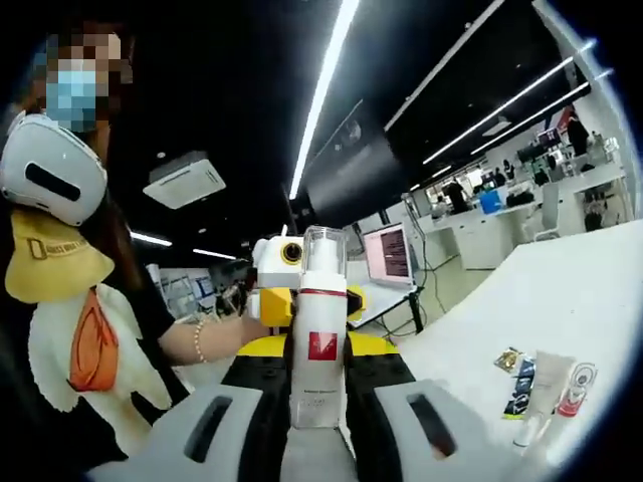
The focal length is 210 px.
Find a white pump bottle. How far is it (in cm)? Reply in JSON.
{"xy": [319, 346], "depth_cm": 9.4}
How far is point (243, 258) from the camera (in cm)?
561.7
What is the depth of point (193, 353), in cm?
29.3
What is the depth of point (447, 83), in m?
2.138
